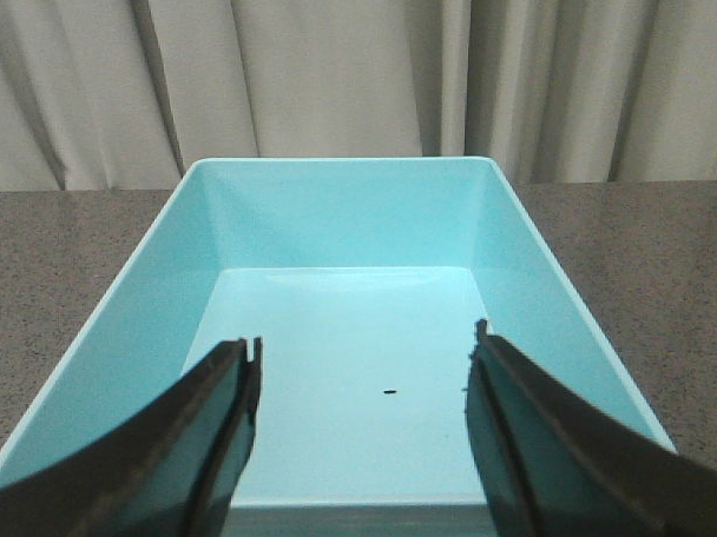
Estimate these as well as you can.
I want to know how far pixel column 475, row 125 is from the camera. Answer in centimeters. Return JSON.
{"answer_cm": 67.3}

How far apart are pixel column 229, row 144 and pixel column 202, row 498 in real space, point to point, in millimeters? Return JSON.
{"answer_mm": 575}

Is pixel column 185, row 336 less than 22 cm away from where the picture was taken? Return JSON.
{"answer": false}

